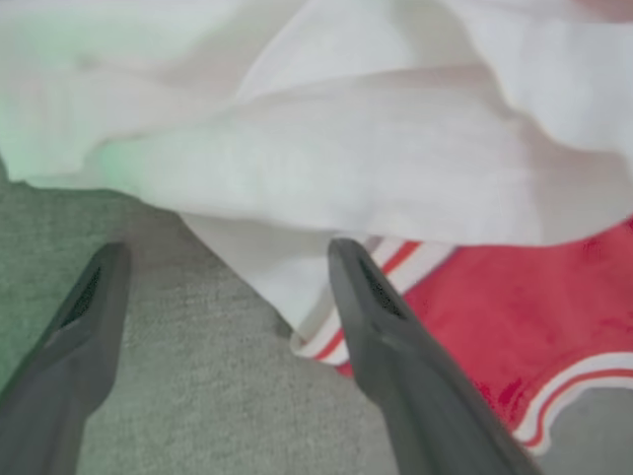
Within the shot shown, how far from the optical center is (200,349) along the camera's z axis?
123mm

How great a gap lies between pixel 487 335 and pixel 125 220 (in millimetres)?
110

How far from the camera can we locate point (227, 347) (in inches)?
5.03

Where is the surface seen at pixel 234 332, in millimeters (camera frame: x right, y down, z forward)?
(-21, 24, 128)

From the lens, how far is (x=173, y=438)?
0.123 metres

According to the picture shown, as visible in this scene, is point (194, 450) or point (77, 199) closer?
point (77, 199)

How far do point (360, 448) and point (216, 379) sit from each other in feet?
0.188

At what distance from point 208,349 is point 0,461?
66 millimetres

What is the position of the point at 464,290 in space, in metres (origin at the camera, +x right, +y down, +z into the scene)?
(0.039, 0.014, 0.147)

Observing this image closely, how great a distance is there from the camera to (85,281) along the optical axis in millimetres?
89

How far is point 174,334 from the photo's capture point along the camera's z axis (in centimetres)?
11.9

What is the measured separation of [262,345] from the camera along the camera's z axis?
0.438 feet

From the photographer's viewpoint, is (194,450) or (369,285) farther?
(194,450)

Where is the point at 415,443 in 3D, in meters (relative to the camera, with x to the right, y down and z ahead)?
(0.013, 0.027, 0.073)

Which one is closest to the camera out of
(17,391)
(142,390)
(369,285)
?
(17,391)

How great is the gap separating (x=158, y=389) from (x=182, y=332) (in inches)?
0.56

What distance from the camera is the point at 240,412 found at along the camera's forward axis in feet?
0.436

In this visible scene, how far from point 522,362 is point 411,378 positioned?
111 mm

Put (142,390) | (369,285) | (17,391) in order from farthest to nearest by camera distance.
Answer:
(142,390) > (369,285) > (17,391)

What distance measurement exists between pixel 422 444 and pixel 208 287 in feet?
0.218

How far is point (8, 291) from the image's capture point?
0.096 m

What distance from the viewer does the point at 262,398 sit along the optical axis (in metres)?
0.137
